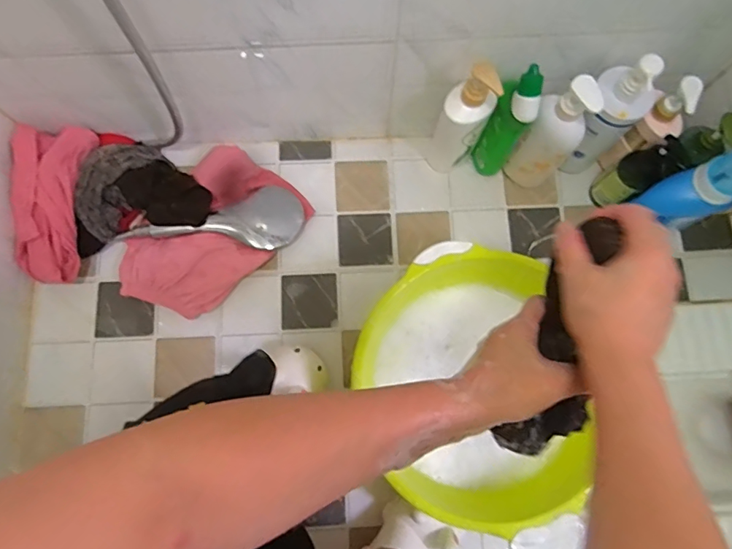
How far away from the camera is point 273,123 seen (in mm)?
839

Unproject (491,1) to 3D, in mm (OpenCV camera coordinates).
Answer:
(154, -335, 596)

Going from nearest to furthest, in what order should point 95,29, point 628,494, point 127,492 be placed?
point 127,492 → point 628,494 → point 95,29

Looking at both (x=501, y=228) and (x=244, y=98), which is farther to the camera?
(x=501, y=228)

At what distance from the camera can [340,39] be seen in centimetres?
63.5

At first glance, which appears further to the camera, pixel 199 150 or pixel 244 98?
pixel 199 150

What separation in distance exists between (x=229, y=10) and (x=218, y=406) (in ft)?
1.61

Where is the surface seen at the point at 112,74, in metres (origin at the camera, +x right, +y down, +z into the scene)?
(-0.368, -0.290, 0.705)

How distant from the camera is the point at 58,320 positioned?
0.80m

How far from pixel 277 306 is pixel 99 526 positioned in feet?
2.00

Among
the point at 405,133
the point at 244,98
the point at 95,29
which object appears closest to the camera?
the point at 95,29

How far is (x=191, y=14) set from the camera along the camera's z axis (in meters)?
0.57

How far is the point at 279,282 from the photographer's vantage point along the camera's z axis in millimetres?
827

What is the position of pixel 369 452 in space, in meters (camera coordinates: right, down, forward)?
(0.002, 0.112, 0.307)

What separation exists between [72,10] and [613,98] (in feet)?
2.36

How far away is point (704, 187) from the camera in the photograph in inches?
26.91

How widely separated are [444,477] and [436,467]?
0.077 feet

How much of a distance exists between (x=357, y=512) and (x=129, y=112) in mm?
743

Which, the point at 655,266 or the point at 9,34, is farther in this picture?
the point at 9,34

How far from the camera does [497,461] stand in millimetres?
725

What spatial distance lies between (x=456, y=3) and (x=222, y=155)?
458 mm

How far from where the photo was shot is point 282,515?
0.29 m

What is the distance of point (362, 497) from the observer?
76.3 centimetres
